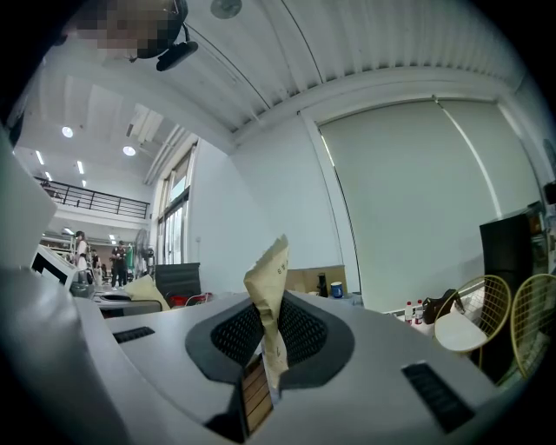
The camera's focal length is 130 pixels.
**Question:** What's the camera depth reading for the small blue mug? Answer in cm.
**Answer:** About 74.7 cm from the camera.

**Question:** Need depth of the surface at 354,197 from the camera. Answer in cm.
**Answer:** It's about 109.5 cm away.

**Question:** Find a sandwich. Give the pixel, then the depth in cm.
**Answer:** I'd need a view that shows the sandwich, and this one doesn't.

